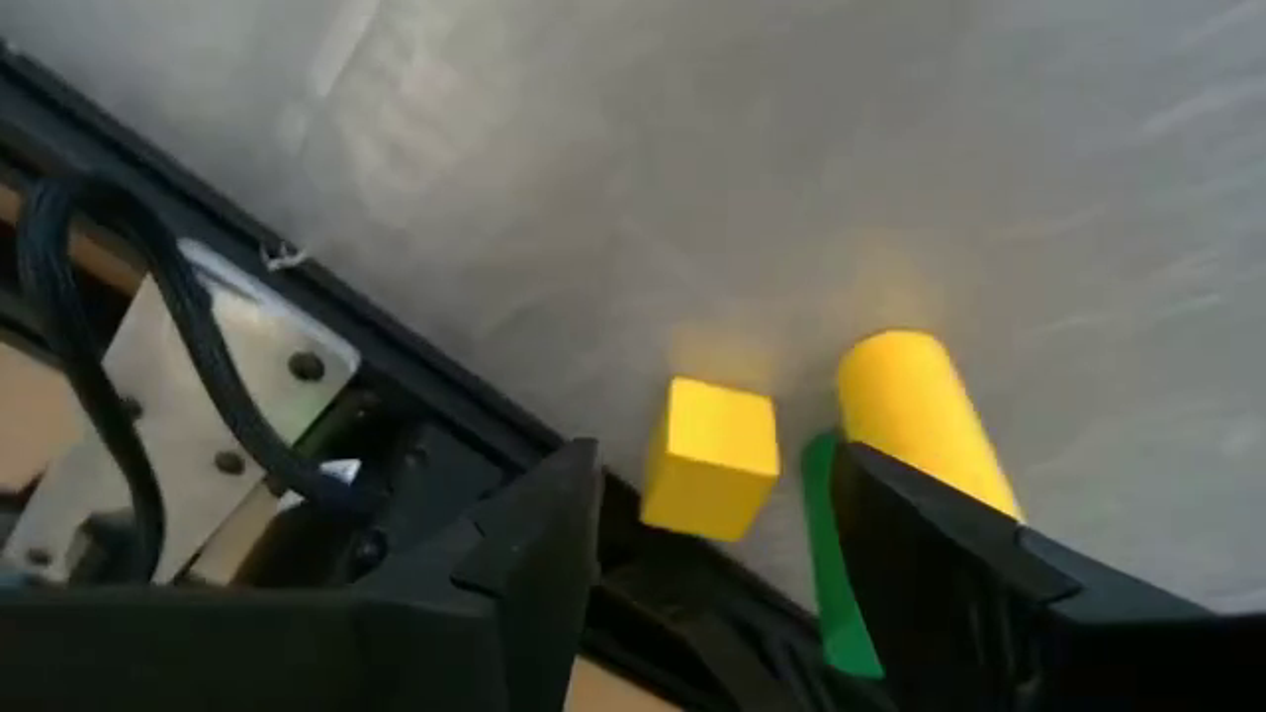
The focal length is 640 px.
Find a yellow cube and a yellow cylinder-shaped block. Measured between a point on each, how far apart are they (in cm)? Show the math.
Yellow cube: at (717, 455), depth ≈ 16.6 cm
Yellow cylinder-shaped block: at (920, 412), depth ≈ 14.8 cm
Difference across the image ≈ 4.7 cm
Depth difference = 16.6 − 14.8 = 1.8 cm
Distance = √(difference across the image² + depth difference²) = √(4.7² + 1.8²) = 5.0 cm
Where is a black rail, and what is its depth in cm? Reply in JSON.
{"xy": [396, 376], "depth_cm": 17.5}
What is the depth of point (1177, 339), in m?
0.167
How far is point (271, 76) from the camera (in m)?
0.143
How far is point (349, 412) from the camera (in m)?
0.176
